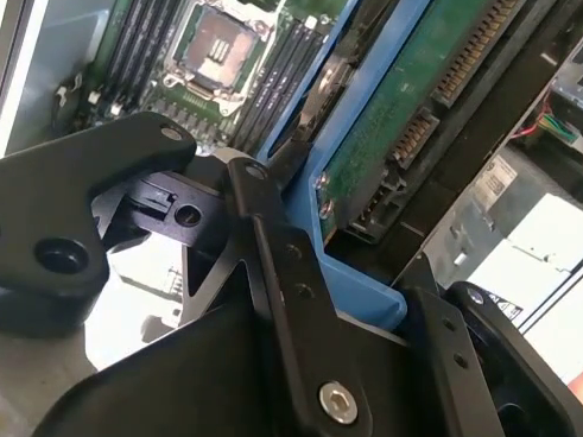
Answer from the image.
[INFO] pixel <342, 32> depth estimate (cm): 17.6
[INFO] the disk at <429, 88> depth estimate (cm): 10.8
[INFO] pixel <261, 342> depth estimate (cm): 7.8
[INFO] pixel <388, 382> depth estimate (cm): 8.9
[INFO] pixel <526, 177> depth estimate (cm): 34.0
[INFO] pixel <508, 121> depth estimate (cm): 10.4
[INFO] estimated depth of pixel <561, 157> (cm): 38.6
